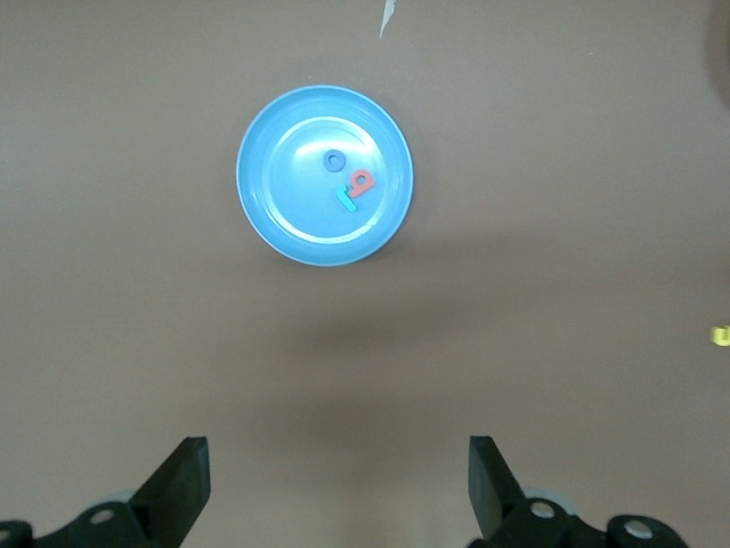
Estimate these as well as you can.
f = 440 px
The range from the camera to the blue plate seen at (325, 168) is 512 millimetres.
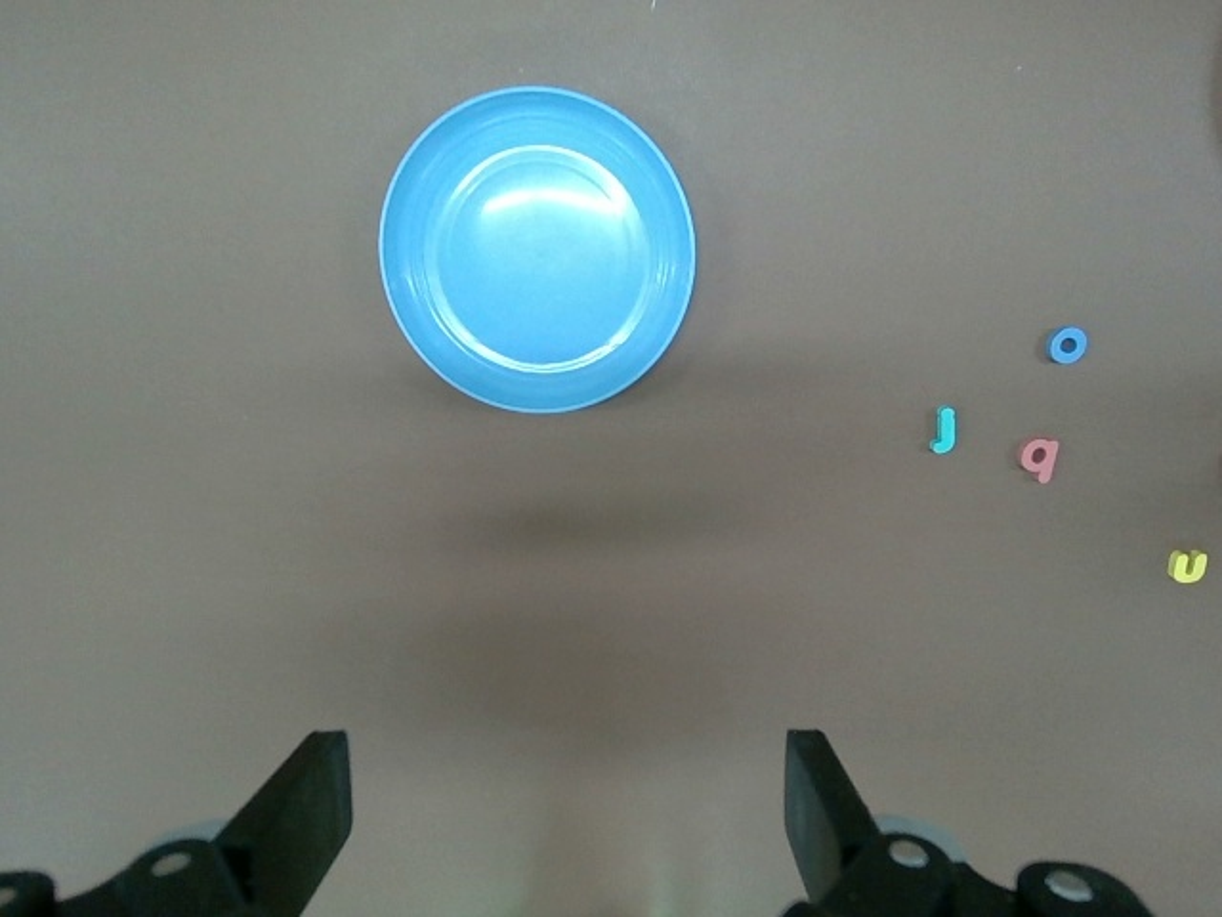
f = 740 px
The range from the camera to the blue plate seen at (537, 247) is 481 millimetres.
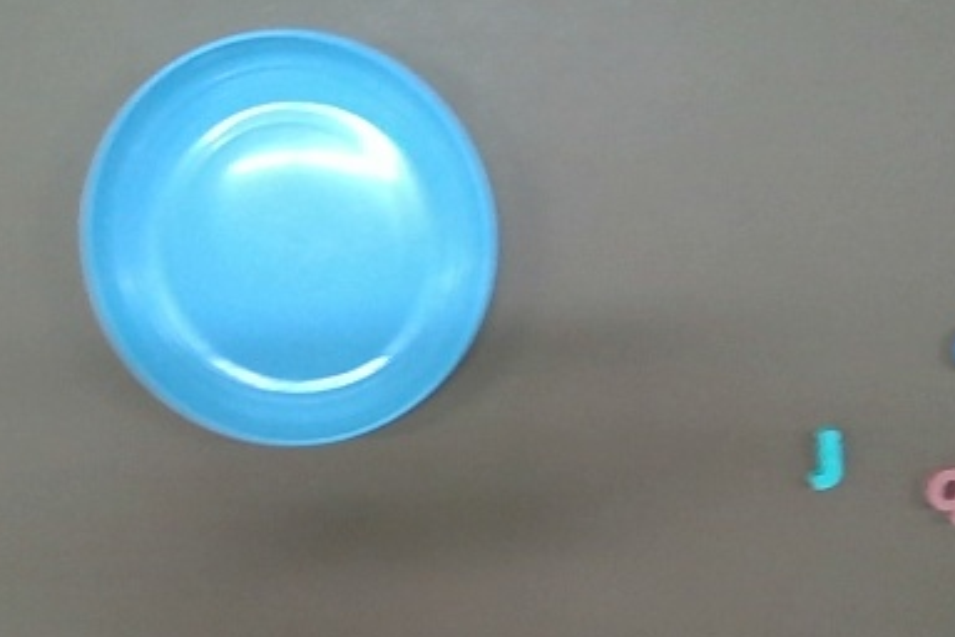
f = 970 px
The range from the camera to the blue plate seen at (287, 207) is 481 millimetres.
